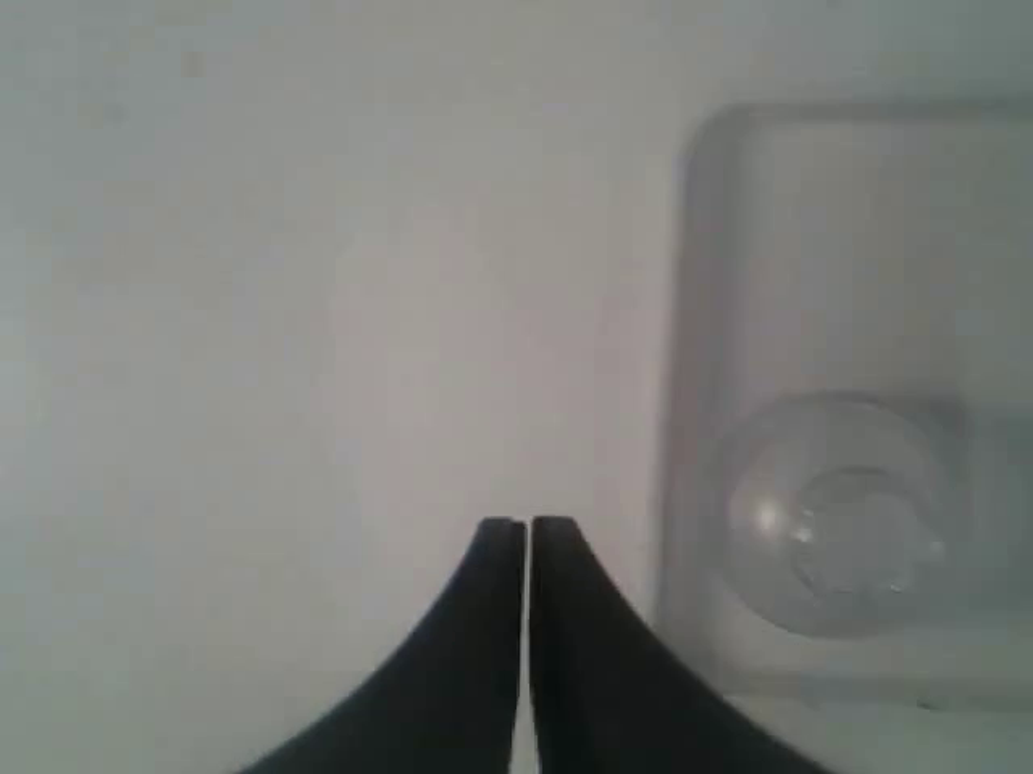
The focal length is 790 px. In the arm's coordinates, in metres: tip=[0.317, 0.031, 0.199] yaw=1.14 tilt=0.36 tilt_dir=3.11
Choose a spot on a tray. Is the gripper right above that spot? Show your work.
Tray: pixel (856, 210)
Spot straight below the gripper: (589, 413)
Gap right in the image ≈ 0.103 m
Gap up in the image ≈ 0.082 m
Image right, in the arm's axes = (cos(yaw), sin(yaw)) = (cos(1.14), sin(1.14)) = (0.418, 0.909)
Image up, in the arm's axes = (-sin(yaw), cos(yaw)) = (-0.909, 0.418)
Move = gap right × image right + gap up × image up = 0.103 × (0.418, 0.909) + 0.082 × (-0.909, 0.418) = (-0.031, 0.128) m
Goal = tip + move = (0.317, 0.031) + (-0.031, 0.128) = (0.286, 0.159) m
Distance to move = √((-0.031)² + 0.128²) = 0.132 m
Lined up (within 0.02 m)? 0.132 ≥ 0.02, so no
